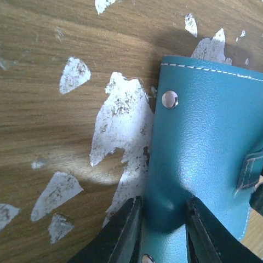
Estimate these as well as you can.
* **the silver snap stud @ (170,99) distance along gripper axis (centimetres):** 0.5
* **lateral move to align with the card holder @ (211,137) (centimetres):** 2.0 to the right
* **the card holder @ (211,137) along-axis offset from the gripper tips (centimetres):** 0.8
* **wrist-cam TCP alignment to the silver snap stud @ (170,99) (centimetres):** 0.3 to the right, 4.9 up
